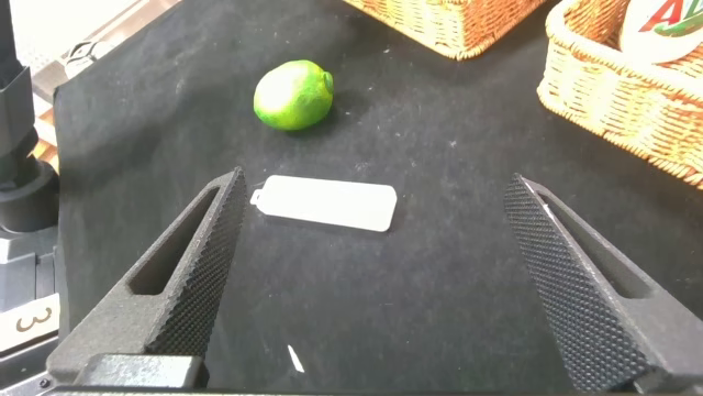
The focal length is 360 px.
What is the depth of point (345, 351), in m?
0.248
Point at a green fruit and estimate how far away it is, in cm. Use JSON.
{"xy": [293, 92], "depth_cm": 33.0}
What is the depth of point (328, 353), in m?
0.251
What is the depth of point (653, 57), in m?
0.265
